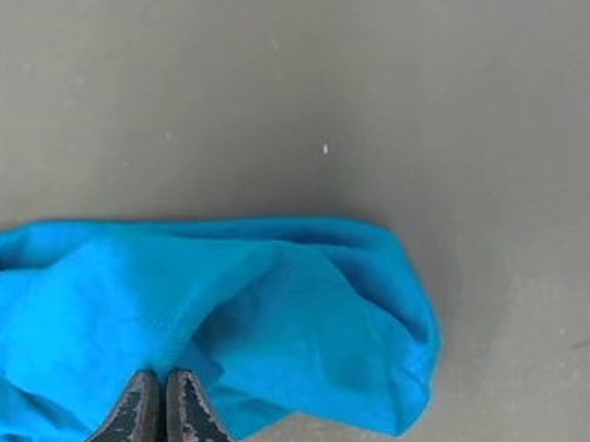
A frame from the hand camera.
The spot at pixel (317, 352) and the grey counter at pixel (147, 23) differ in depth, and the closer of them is the spot at pixel (317, 352).
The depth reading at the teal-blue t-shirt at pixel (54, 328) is 0.22 metres.
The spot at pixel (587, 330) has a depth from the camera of 0.27 metres.
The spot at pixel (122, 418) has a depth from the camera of 0.11 metres.
